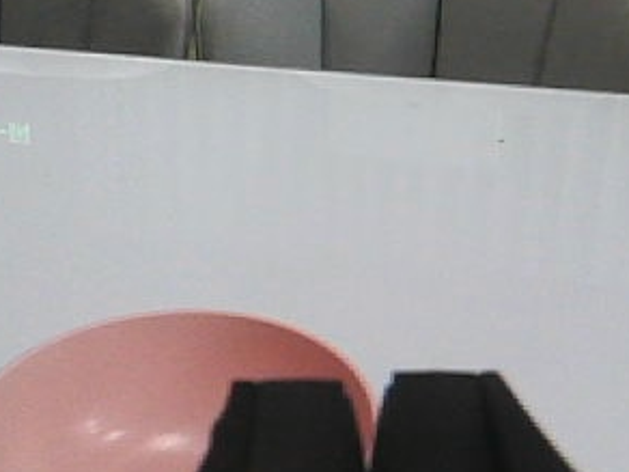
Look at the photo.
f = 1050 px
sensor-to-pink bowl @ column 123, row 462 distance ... 41.0 centimeters
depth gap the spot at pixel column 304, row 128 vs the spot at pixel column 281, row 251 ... 17.6 centimeters
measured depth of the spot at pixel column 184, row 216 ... 63.4 centimeters
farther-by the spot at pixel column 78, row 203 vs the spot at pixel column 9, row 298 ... 10.2 centimeters
